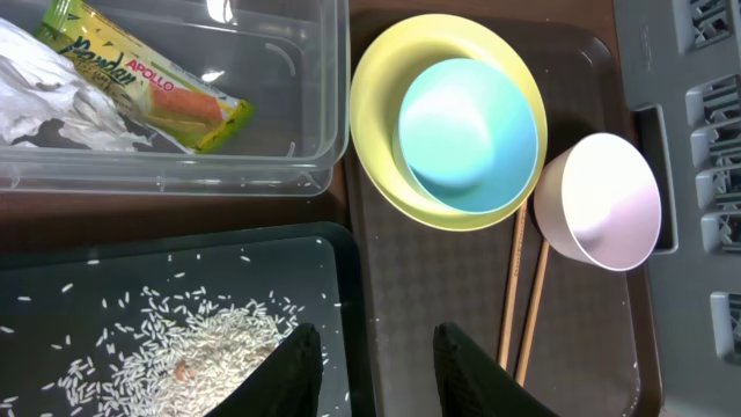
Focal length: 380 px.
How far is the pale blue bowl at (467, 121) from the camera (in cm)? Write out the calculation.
Actual size ≈ 12.2 cm
Edge pixels: (468, 59), (468, 212)
Size in the image = 212 - 59 = 153 px
Depth = focal length · actual size / size in the image = 380 · 12.2 / 153 = 30.3 cm
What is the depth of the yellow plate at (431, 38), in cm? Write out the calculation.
Actual size ≈ 18.5 cm
Edge pixels: (398, 23), (498, 222)
Size in the image = √((498 - 398)² + (222 - 23)²) = 223 px
Depth = focal length · actual size / size in the image = 380 · 18.5 / 223 = 31.5 cm
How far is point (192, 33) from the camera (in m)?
0.277
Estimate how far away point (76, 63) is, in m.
0.241
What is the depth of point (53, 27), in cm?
23.6
